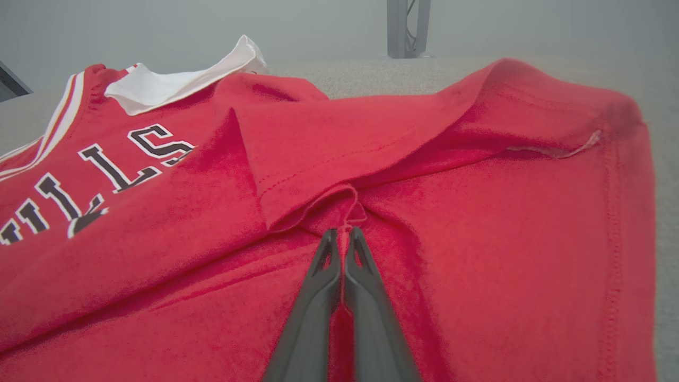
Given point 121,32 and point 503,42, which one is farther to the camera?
point 121,32

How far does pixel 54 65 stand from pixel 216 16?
1.571 feet

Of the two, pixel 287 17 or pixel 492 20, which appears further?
pixel 287 17

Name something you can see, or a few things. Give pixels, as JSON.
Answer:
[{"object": "jersey", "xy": [477, 222]}]

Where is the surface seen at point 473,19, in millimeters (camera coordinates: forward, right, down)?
(414, 223, -317)

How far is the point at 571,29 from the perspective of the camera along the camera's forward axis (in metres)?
0.390

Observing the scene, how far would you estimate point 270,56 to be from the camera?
51.7 cm

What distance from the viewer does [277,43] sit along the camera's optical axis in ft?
1.626

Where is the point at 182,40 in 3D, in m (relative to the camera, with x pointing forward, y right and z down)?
(0.516, -0.315, -0.350)

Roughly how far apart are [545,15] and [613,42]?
13.0 centimetres

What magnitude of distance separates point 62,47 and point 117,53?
14.3 cm

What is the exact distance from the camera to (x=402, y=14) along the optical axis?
429mm

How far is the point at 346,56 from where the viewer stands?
0.494 m

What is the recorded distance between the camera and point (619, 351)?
0.255 feet

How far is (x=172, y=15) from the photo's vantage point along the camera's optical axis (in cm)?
48.1

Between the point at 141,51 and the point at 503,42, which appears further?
the point at 141,51

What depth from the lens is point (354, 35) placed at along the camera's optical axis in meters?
0.463

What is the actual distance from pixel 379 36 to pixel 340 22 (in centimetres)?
7.2
